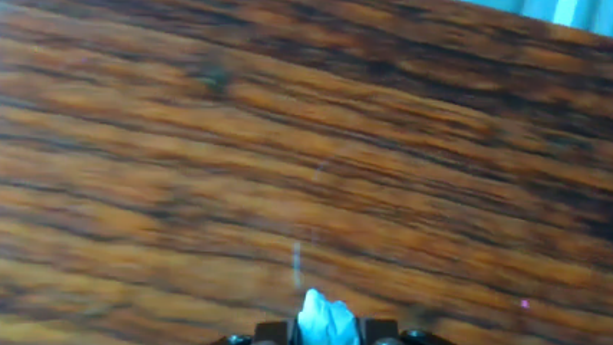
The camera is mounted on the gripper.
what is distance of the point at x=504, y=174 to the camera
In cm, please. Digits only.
36
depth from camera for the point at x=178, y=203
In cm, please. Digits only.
37
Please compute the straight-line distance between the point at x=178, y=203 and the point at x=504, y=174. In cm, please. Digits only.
18
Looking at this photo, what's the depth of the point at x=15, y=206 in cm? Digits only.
38
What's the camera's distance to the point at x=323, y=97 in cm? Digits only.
36
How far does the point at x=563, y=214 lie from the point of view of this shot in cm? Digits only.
36
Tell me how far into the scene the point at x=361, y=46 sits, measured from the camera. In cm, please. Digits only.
36
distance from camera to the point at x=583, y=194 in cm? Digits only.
35
